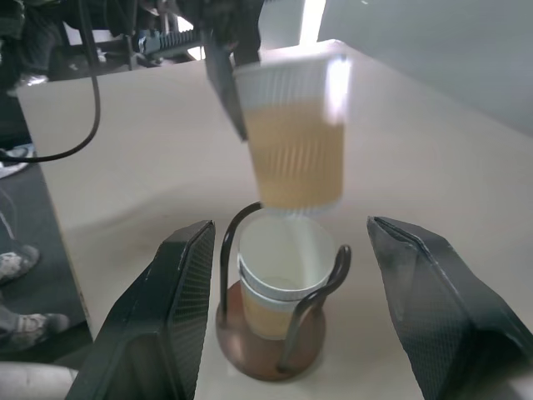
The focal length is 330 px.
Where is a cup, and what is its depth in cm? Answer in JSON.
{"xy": [293, 99], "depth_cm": 17.1}
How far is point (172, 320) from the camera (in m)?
0.062
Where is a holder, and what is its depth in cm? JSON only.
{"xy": [265, 360], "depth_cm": 28.3}
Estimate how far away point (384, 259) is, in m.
0.092
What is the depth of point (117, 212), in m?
0.399
